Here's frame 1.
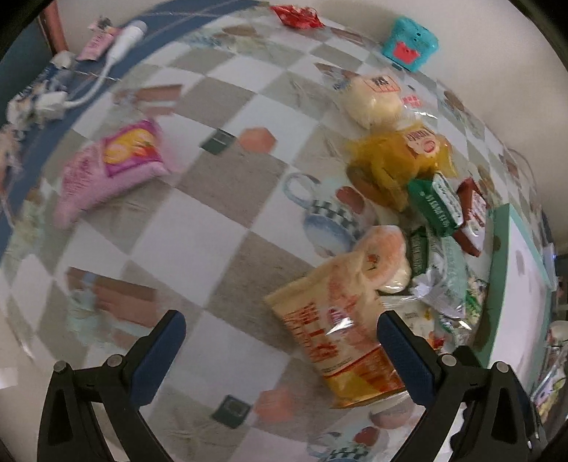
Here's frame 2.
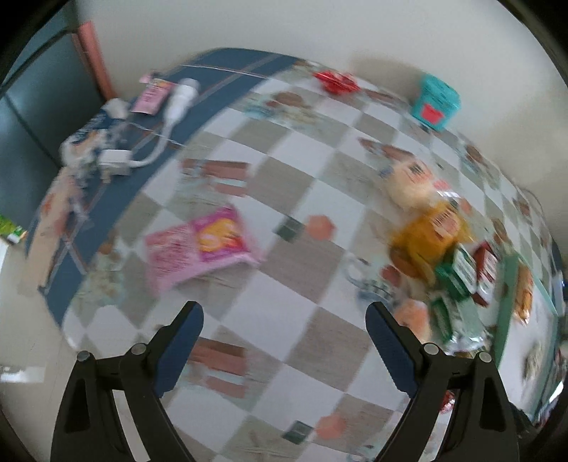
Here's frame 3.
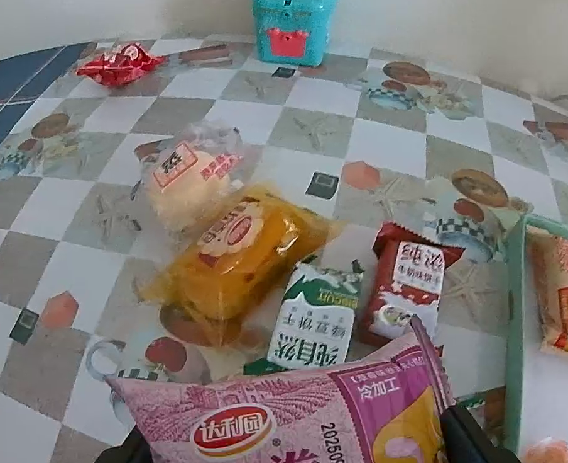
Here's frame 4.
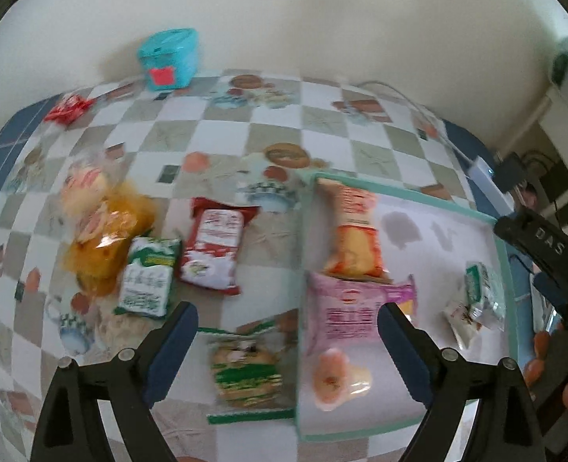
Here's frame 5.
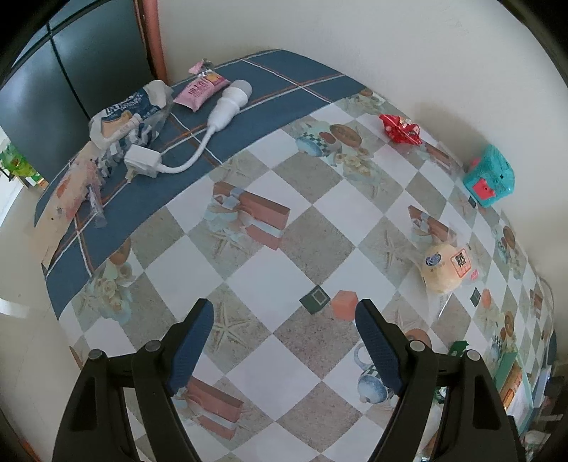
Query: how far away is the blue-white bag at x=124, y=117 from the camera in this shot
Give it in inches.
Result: Roughly 9.3 inches.
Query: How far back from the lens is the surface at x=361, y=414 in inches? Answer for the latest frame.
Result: Looks like 6.3 inches.
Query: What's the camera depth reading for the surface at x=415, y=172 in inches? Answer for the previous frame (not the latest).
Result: That's 11.6 inches.
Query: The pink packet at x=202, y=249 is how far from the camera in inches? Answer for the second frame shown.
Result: Estimated at 6.7 inches.
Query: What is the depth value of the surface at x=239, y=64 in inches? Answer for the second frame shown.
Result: About 14.0 inches from the camera.
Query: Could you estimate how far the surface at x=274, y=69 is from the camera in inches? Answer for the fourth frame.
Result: Its depth is about 13.8 inches.
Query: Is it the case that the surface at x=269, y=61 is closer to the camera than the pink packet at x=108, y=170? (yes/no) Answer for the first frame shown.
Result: No
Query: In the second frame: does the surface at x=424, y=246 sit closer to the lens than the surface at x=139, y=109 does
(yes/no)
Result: Yes
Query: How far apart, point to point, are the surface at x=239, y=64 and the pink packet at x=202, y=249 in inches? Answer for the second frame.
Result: 17.5 inches or so.
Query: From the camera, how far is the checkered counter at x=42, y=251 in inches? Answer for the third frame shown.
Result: It's roughly 10.3 inches from the lens.
